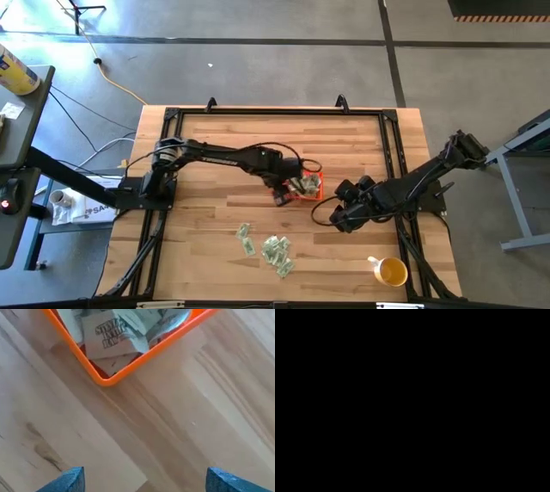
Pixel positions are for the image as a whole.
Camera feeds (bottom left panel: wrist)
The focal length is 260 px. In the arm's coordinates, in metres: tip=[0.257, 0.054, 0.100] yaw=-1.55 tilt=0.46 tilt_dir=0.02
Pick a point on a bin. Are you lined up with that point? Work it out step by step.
Bin: at (122, 337)
Where the gripper would land: (135, 467)
Gap right in the picture ~ -0.012 m
Gap up in the picture ~ 0.099 m
Picture right, in the arm's axes = (cos(yaw), sin(yaw)) = (cos(-1.55), sin(-1.55)) = (0.021, -1.000)
Picture up, in the arm's axes = (-sin(yaw), cos(yaw)) = (1.000, 0.021)
Move = gap right * picture right + gap up * picture up = -0.012 * (0.021, -1.000) + 0.099 * (1.000, 0.021) = (0.099, 0.014) m
Target = tip + move = (0.257, 0.054) + (0.099, 0.014) = (0.356, 0.068) m
Distance to move = sqrt(0.099**2 + 0.014**2) = 0.100 m
Lined up (within 0.02 m)? 0.100 >= 0.02, so no
